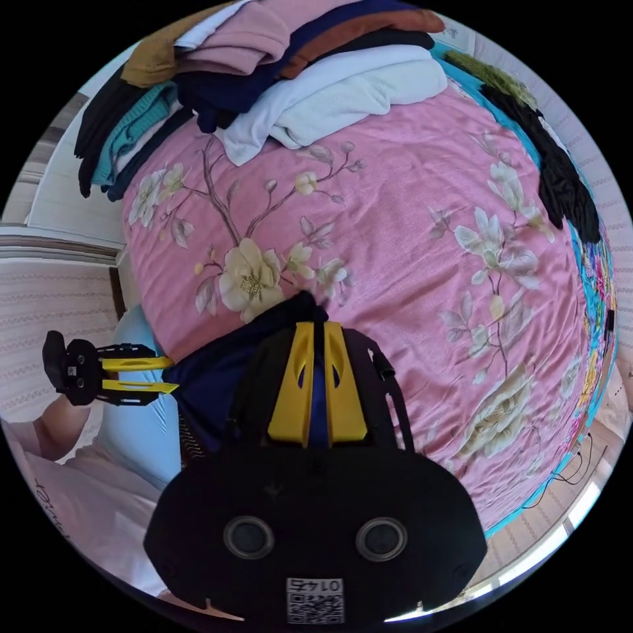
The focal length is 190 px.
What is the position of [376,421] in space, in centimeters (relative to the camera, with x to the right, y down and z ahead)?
(2.3, 3.7, 6.2)

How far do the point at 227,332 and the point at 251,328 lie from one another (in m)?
0.032

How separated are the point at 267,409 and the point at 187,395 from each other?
21.0 cm

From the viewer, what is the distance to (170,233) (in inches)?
7.37

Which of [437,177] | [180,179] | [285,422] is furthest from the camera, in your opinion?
[180,179]

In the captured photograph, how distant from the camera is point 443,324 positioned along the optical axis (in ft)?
0.533

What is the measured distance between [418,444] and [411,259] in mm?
221

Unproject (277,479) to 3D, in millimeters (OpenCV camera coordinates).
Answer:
(-10, 44, 41)

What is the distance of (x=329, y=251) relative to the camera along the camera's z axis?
167mm

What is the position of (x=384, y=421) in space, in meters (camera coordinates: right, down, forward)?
(0.027, 0.037, 0.061)

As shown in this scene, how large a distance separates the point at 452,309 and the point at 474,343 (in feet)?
0.194

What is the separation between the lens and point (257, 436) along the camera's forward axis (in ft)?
0.189

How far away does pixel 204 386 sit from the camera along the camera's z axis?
0.637 ft

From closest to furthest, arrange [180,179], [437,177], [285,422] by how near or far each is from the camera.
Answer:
[285,422] < [437,177] < [180,179]

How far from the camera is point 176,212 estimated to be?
18.3cm

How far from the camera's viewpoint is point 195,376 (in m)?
0.195

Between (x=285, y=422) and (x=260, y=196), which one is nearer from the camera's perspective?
(x=285, y=422)

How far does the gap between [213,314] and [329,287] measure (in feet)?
0.419

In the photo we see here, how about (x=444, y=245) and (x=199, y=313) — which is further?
(x=199, y=313)

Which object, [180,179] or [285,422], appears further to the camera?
[180,179]

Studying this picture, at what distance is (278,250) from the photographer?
16.9cm

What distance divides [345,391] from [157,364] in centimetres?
26.9

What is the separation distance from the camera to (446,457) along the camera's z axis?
18.3 centimetres
